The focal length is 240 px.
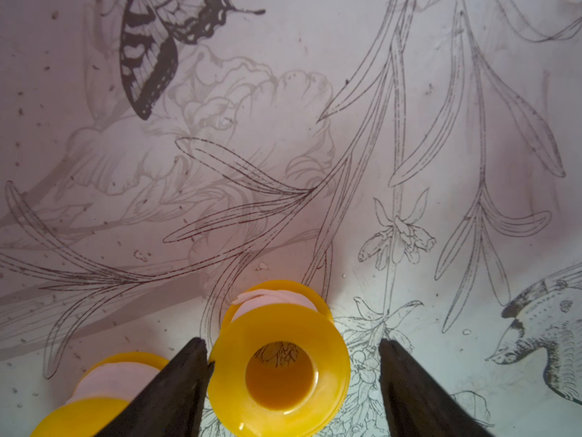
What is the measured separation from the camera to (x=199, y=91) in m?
0.10

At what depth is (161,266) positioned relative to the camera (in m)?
0.11

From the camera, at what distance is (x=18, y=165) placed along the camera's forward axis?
4.02 inches

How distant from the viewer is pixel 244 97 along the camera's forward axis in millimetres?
105

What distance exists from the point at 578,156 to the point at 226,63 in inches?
7.11

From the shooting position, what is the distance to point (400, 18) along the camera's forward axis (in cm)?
10.5

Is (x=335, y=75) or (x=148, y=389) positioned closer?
(x=148, y=389)

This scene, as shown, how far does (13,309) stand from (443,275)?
0.664ft

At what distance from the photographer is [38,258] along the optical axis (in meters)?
0.11

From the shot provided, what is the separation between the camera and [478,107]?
115mm

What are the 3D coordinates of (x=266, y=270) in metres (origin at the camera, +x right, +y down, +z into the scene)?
(-0.012, 0.023, 0.118)

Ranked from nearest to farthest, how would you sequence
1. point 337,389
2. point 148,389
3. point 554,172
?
point 148,389 < point 337,389 < point 554,172

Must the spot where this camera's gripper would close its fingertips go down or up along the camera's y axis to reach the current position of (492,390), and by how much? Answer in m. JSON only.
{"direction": "down", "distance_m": 0.045}

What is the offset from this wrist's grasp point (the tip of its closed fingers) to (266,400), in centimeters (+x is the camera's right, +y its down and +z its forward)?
(-1.2, 1.7, 0.1)

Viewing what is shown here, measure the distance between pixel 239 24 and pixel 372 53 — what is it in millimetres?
58

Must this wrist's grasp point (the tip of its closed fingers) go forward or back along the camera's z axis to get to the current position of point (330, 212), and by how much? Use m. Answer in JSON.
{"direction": "forward", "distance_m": 0.020}

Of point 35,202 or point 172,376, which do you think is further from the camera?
point 35,202

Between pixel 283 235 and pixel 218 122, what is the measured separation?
0.06 m

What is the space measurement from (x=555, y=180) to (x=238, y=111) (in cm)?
16.4

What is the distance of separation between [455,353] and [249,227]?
0.13 metres

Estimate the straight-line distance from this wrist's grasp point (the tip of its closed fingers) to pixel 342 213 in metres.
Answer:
0.06

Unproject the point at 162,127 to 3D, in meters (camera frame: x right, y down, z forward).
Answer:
(-0.054, -0.036, 0.104)

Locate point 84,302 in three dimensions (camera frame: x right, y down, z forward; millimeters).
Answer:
(-93, 35, 113)

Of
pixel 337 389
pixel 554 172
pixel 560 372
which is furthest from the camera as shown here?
pixel 560 372

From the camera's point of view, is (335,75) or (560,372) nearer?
(335,75)

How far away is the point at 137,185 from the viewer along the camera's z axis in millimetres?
107

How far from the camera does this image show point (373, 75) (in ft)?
0.35
